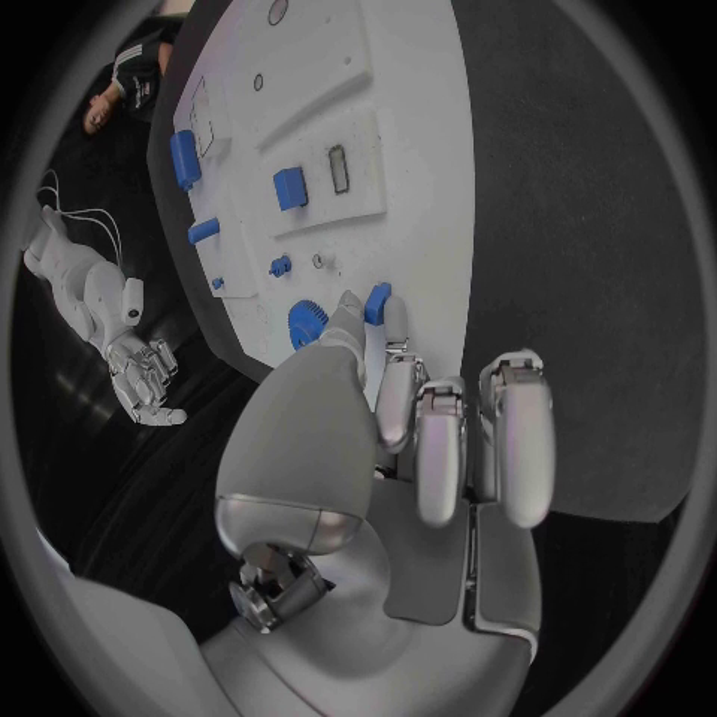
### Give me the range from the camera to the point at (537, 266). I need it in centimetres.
~8.2 centimetres

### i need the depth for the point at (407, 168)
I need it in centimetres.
~9.2 centimetres

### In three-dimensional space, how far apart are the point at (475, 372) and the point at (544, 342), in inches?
~2.1 inches

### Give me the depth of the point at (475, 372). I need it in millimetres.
~136 millimetres

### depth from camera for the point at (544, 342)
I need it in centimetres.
~9.8 centimetres

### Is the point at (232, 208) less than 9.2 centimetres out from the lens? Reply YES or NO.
NO

